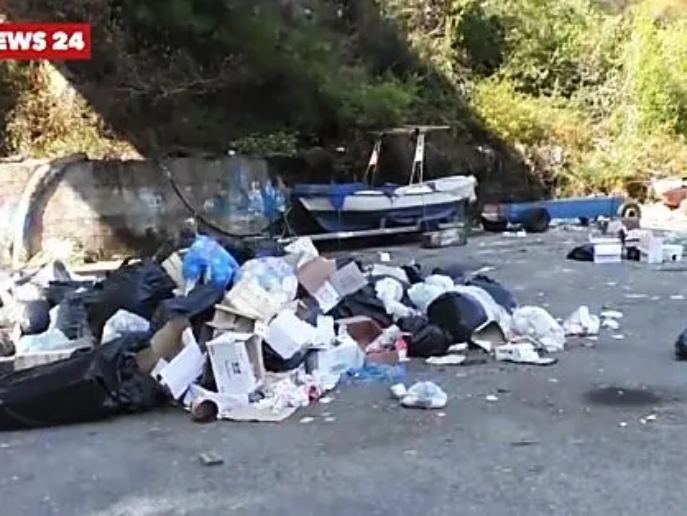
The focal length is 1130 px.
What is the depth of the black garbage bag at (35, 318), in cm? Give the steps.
Edges: (14, 315), (50, 315)
Physical span ≈ 22.3 cm
Span in the image = 50 - 14 = 36 px
Distance = focal length * physical span / span in the image = 1130 * 22.3 / 36 = 700.0 cm
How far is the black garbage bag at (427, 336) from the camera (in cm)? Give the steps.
Edges: (402, 337), (450, 337)
Physical span ≈ 28.0 cm
Span in the image = 450 - 402 = 48 px
Distance = focal length * physical span / span in the image = 1130 * 28.0 / 48 = 659.2 cm
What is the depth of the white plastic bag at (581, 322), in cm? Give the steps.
Edges: (562, 322), (601, 321)
Physical span ≈ 25.3 cm
Span in the image = sqrt((601 - 562)^2 + (322 - 321)^2) = 39 px
Distance = focal length * physical span / span in the image = 1130 * 25.3 / 39 = 733.1 cm
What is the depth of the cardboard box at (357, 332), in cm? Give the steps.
Edges: (337, 319), (366, 348)
Physical span ≈ 24.6 cm
Span in the image = sqrt((366 - 337)^2 + (348 - 319)^2) = 41 px
Distance = focal length * physical span / span in the image = 1130 * 24.6 / 41 = 678.0 cm
